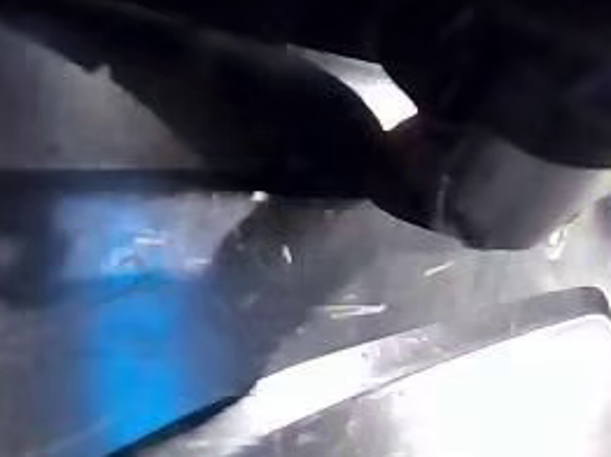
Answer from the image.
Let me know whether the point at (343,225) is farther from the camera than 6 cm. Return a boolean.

True

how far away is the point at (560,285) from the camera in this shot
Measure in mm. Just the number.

156

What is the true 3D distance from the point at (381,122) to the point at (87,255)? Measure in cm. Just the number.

5.7

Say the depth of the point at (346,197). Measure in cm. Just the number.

11.4

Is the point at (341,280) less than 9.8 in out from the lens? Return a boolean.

True

